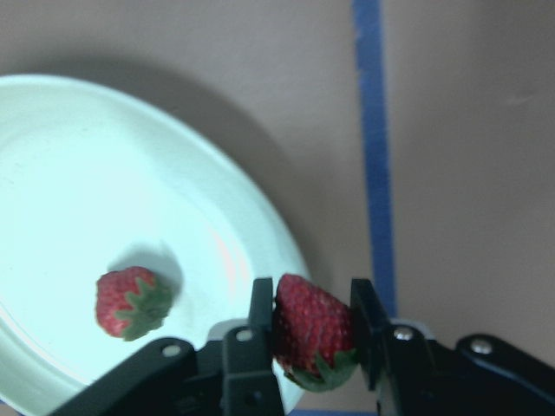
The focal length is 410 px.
Input: Camera distance of the spot at pixel (140, 29)?
Output: 15.7 cm
Input: Please compute the straight-line distance between the spot at pixel (522, 275) and the spot at pixel (140, 29).
Output: 18.7 cm
Input: Between the spot at pixel (251, 392) and the spot at pixel (248, 95), which is at greater depth?
Output: the spot at pixel (248, 95)
